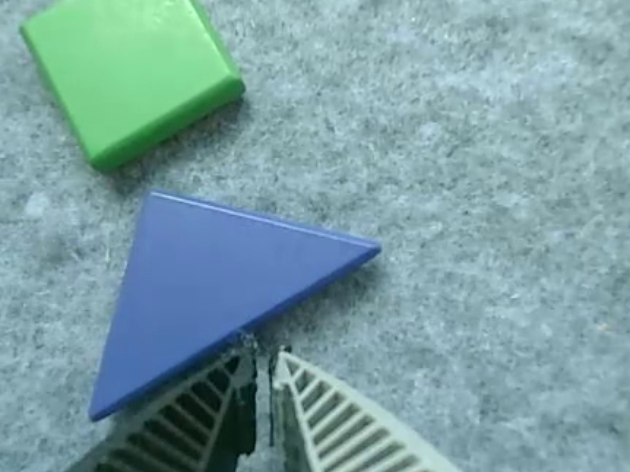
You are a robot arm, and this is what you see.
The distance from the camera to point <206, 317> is 0.125 meters.
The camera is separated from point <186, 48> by 0.134 meters.
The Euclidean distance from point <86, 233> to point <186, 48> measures 0.044 meters.
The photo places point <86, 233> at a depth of 0.139 meters.
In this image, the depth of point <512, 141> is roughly 0.136 meters.
